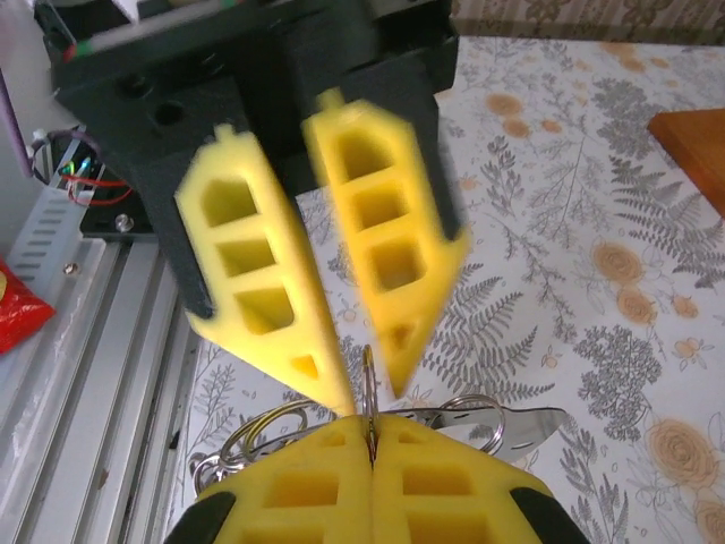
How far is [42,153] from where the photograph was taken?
390 mm

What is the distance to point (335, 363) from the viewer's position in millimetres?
93

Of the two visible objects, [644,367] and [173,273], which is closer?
[173,273]

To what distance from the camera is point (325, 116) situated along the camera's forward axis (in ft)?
0.302

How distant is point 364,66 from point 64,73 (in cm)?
6.2

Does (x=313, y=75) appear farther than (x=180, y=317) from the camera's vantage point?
No

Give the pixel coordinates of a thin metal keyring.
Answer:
[368,383]

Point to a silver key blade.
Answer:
[532, 424]

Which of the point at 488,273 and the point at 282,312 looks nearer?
the point at 282,312

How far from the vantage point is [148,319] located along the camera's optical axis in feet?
1.013

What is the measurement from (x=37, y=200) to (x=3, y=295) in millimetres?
112

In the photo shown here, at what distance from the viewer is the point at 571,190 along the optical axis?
404 mm

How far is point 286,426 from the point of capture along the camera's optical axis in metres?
0.272

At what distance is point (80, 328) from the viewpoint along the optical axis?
29.9 centimetres

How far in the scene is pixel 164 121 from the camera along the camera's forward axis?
98 mm

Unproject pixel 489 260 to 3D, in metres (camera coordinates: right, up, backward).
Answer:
(0.099, 0.009, -0.353)

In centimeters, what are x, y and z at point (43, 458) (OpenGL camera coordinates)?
(-18.6, -10.8, -25.3)

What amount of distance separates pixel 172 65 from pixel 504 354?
0.274 metres
